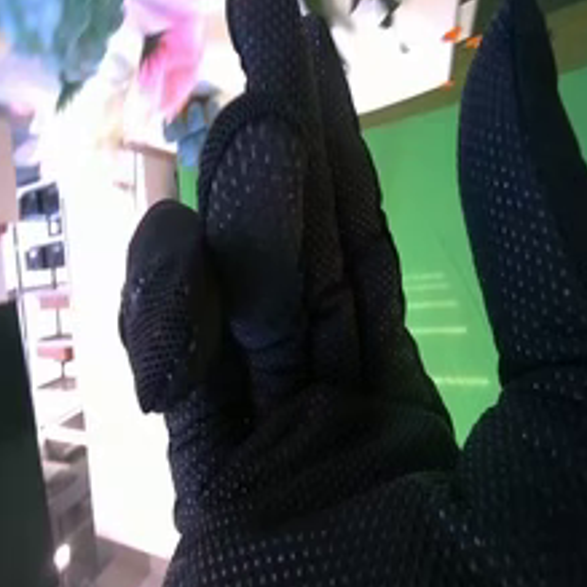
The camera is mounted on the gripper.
The photo places the spot at (54, 247) at a depth of 4.04 meters.
Measured in 3D, the distance from the pink flower seen at (170, 68) to the blue flower seen at (194, 124) is 0.08 meters.
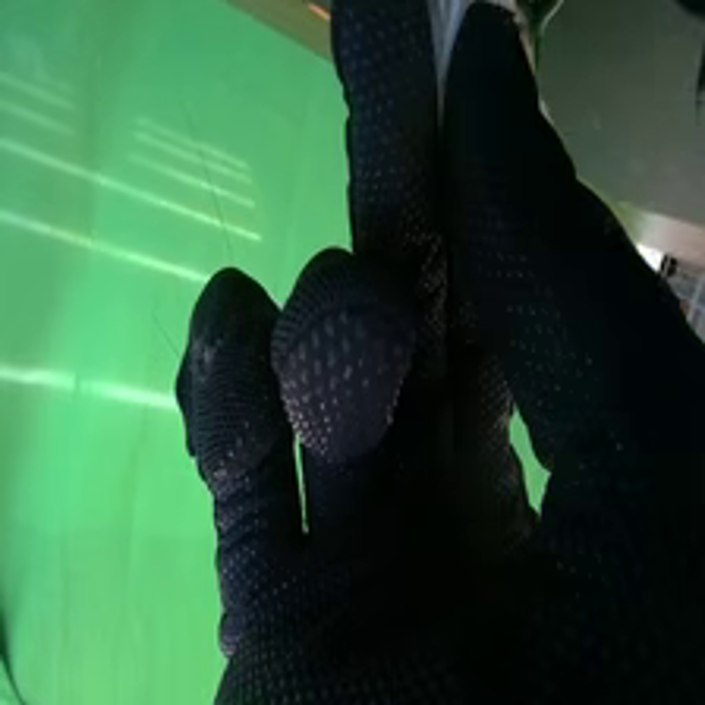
The photo places the spot at (265, 99) at a depth of 0.65 meters.
Measured in 3D, the distance from the spot at (23, 372) to the spot at (83, 653) is 0.36 meters.
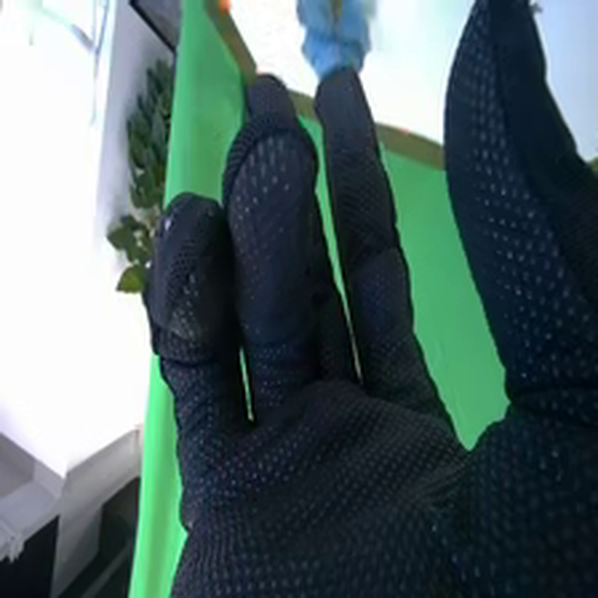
The photo places the spot at (110, 484) at a depth of 3.22 meters.
Measured in 3D, the distance from the spot at (457, 316) to the spot at (153, 28) is 3.12 meters.
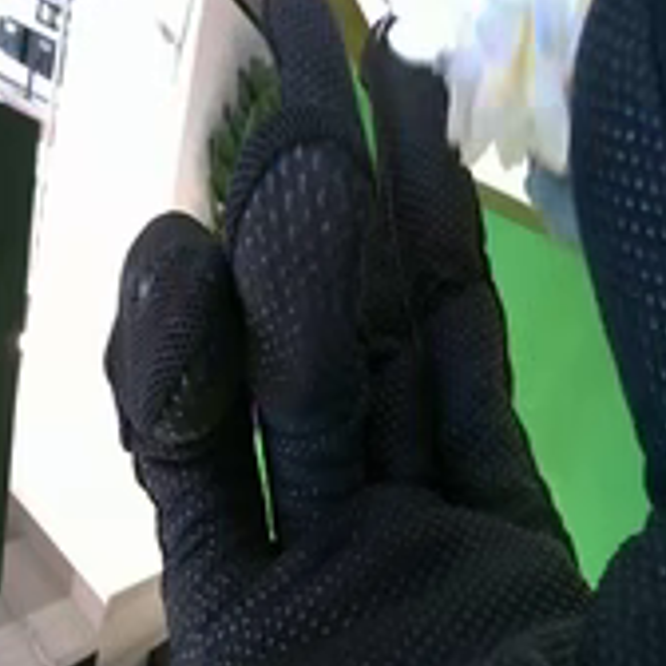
The photo places the spot at (263, 77) at a depth of 3.32 meters.
Measured in 3D, the distance from the spot at (93, 13) to the spot at (45, 664) is 2.34 meters.
